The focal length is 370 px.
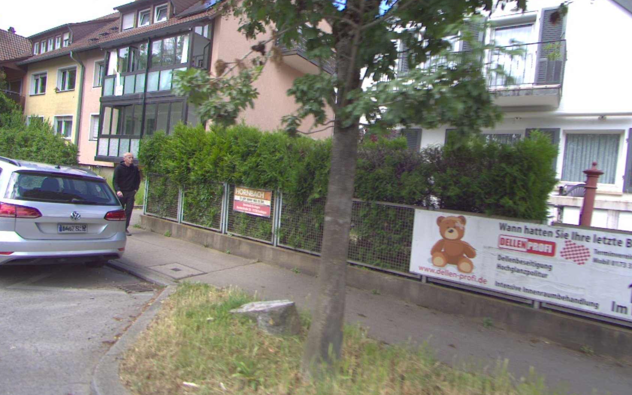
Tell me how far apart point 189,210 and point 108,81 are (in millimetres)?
13272

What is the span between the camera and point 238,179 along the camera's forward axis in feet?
24.1

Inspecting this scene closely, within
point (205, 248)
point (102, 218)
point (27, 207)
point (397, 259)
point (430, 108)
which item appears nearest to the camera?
point (430, 108)

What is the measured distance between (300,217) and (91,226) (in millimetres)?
3129

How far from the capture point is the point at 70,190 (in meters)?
6.50

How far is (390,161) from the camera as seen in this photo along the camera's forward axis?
5.57m

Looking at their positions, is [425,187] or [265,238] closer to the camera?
[425,187]

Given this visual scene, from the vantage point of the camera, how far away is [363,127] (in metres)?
2.45

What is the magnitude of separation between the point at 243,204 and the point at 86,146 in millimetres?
17610

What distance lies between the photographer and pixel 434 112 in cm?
202

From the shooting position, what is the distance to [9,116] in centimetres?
2204

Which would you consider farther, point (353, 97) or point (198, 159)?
point (198, 159)

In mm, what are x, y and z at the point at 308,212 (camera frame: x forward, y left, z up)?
(6740, 134, -257)

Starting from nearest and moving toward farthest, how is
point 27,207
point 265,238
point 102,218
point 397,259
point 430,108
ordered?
point 430,108, point 27,207, point 102,218, point 397,259, point 265,238

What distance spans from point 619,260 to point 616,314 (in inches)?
22.8

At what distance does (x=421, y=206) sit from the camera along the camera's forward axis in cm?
590

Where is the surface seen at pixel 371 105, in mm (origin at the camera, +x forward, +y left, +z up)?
(2172, -329, 521)

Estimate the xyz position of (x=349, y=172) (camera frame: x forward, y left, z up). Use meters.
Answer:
(2.83, -0.26, 0.18)

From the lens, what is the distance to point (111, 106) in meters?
17.7

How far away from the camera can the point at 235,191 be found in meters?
7.60

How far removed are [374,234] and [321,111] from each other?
149 inches

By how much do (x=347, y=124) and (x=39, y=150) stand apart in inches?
622

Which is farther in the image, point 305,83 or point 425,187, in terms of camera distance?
point 425,187
